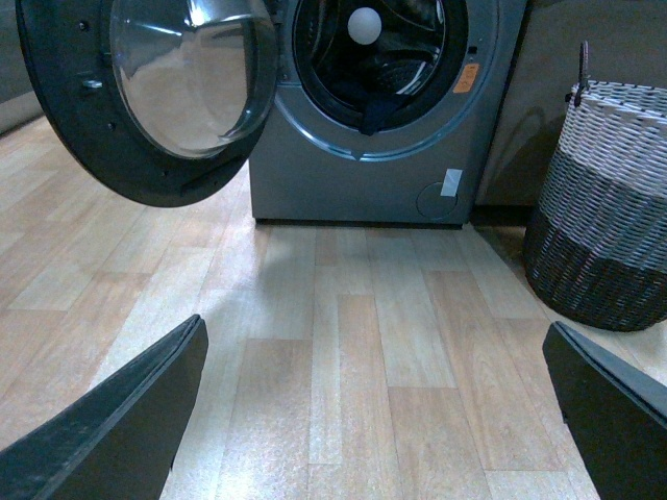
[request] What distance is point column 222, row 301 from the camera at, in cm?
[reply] About 91.1 cm.
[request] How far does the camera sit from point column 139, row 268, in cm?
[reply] About 98.6 cm.
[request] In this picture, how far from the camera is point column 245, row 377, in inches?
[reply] About 29.5 in.
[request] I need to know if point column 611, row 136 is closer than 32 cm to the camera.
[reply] No.
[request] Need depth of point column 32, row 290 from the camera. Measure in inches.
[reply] About 35.4 in.
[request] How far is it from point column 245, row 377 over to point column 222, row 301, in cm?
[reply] About 21.8 cm.
